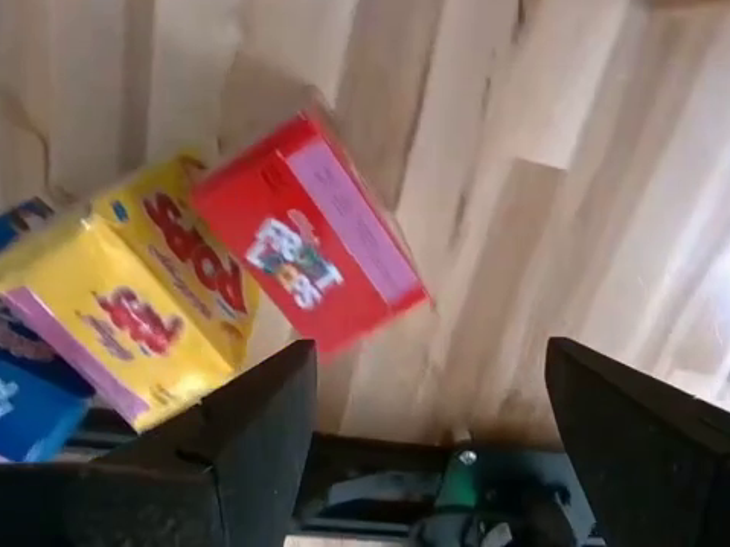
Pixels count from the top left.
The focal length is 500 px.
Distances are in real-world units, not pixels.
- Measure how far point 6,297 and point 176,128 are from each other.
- Approximately 12.9 centimeters
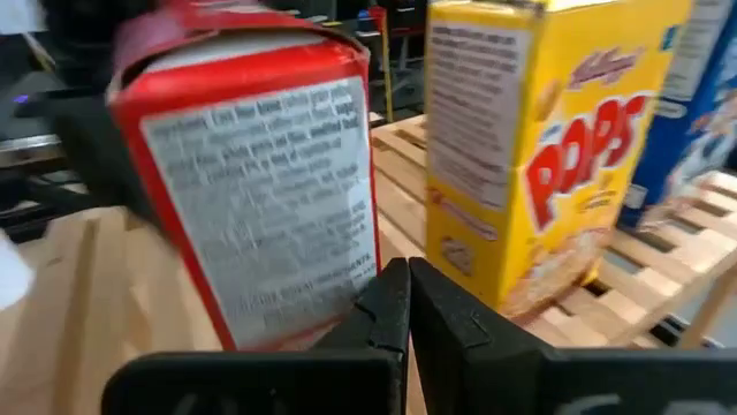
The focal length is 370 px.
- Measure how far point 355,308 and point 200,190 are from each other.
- Approximately 3.6 centimeters
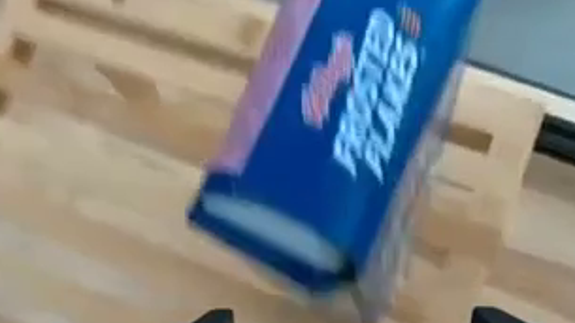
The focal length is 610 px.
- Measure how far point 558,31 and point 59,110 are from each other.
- Approximately 130.3 centimeters
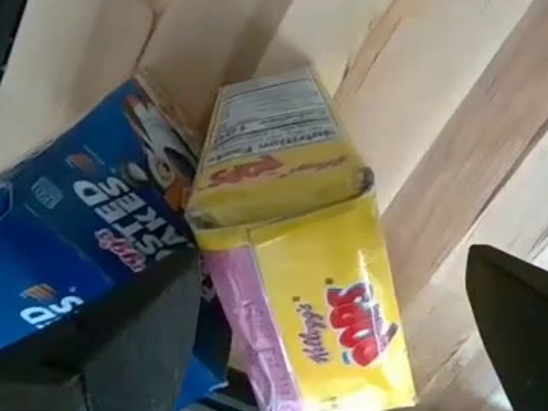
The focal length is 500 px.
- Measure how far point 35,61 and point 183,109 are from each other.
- Approximately 6.3 centimeters
